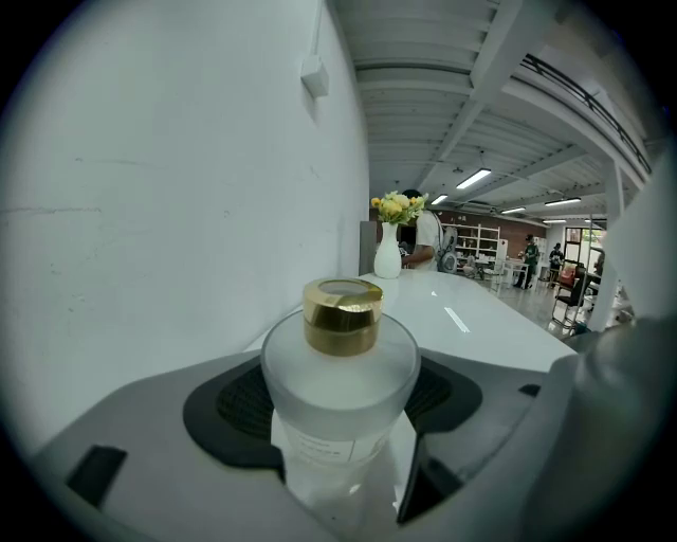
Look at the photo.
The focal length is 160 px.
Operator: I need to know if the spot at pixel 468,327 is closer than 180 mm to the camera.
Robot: Nope
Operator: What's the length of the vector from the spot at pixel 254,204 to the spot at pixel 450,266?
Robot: They're about 1478 mm apart.
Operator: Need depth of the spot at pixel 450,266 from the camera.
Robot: Depth: 1207 mm.
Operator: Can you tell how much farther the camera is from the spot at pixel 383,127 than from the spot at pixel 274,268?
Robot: 1562 mm, approximately.
